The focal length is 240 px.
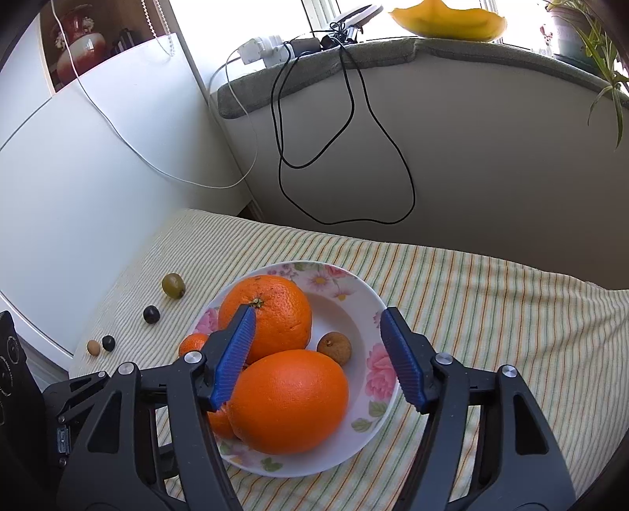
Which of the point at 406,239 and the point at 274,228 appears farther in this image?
the point at 406,239

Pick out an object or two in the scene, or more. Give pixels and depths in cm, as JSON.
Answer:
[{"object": "plate", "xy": [369, 306], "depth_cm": 17.0}]

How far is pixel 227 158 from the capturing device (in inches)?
21.91

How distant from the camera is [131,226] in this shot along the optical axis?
388 millimetres

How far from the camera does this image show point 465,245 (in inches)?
16.03

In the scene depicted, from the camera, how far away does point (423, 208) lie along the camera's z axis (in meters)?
0.404

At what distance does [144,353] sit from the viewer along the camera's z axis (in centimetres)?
22.6

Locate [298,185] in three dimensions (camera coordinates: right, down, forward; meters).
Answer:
(-0.038, -0.138, 0.515)

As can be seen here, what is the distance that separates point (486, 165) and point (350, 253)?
258 millimetres

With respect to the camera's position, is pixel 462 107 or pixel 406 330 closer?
pixel 406 330

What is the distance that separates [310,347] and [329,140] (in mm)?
341

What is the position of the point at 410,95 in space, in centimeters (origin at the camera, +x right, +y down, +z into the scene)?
(13.2, -21.5, 27.2)

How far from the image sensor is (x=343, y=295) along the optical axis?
0.190m

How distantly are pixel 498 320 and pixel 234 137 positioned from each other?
0.579 m

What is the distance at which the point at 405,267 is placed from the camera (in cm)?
21.8

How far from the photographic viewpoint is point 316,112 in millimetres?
359

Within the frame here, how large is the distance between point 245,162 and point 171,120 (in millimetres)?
213

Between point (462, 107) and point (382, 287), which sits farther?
point (462, 107)
